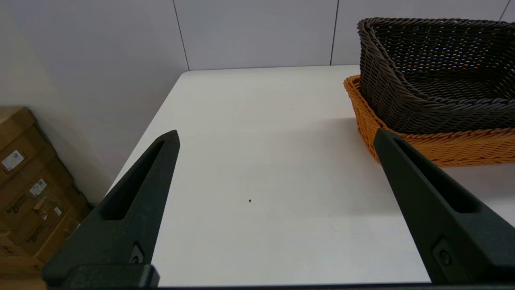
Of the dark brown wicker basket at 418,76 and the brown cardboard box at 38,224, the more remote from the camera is the brown cardboard box.
